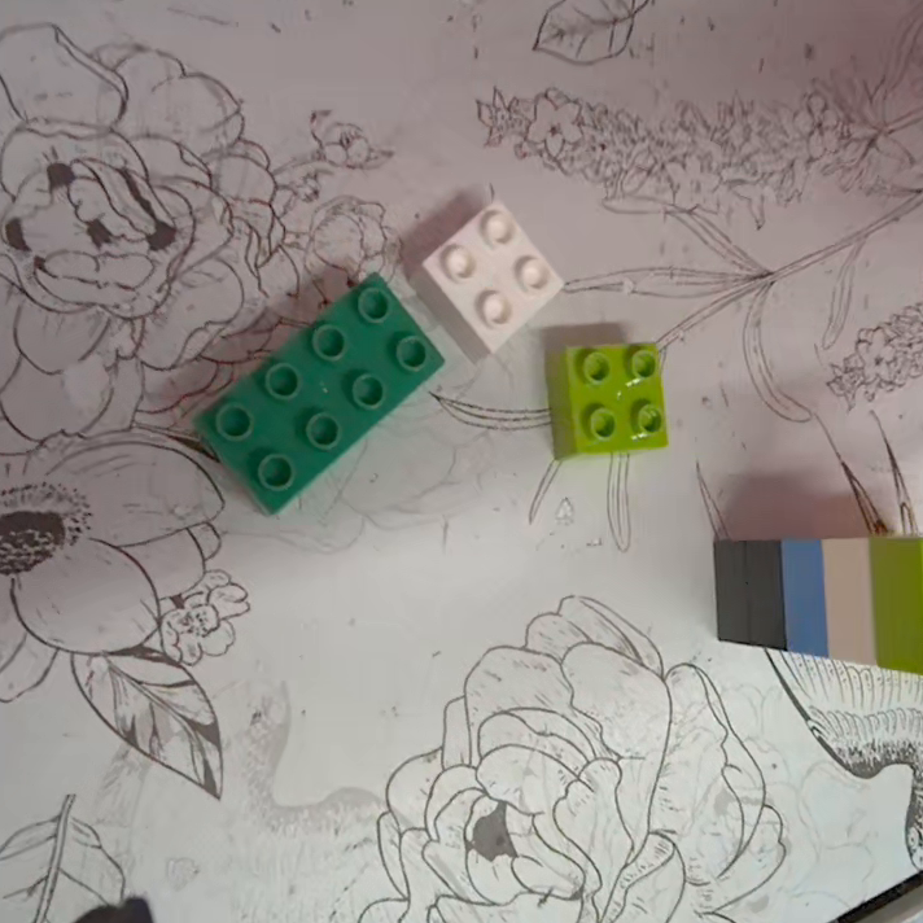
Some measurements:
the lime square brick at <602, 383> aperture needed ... 0.035 m
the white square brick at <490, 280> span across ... 0.035 m
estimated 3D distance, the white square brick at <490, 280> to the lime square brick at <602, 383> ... 0.043 m
